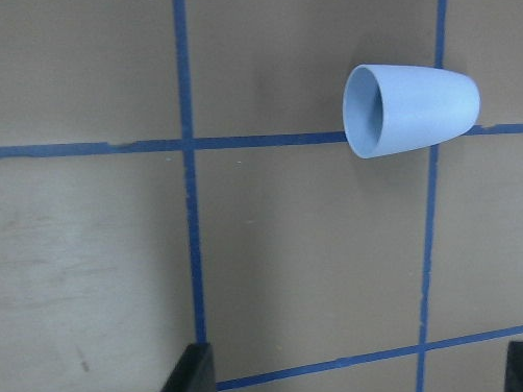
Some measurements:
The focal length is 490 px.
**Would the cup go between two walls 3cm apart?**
Nope

